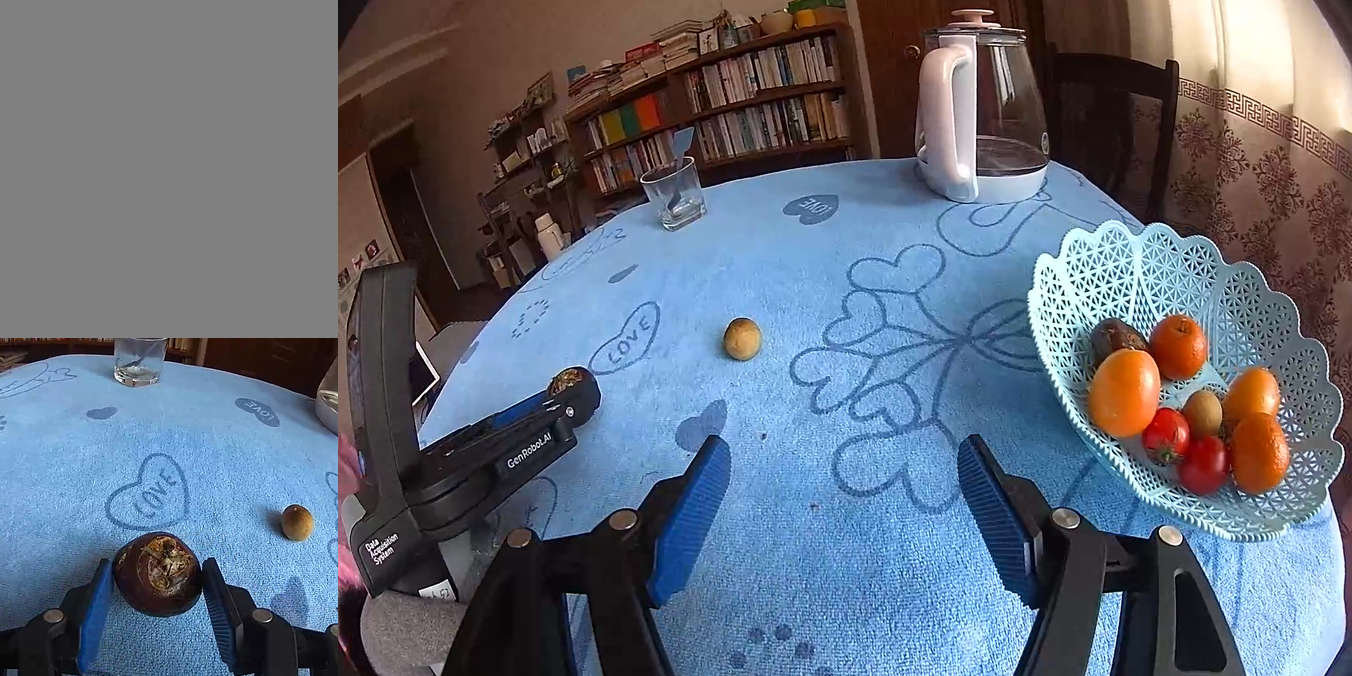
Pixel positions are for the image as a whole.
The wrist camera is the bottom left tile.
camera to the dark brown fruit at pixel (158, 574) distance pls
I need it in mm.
Approximately 108mm
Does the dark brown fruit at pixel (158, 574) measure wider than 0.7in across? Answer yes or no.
Yes
